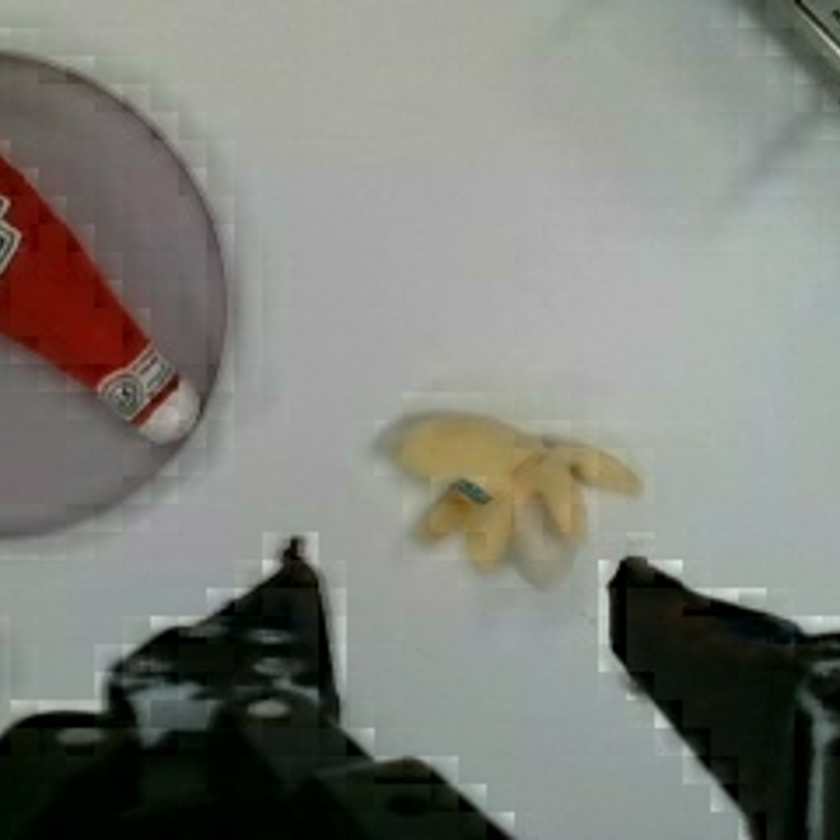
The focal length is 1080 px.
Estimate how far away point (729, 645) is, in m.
0.144
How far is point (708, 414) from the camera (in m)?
0.574
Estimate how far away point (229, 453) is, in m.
0.571
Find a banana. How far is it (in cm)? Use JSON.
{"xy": [509, 491], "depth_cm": 56.9}
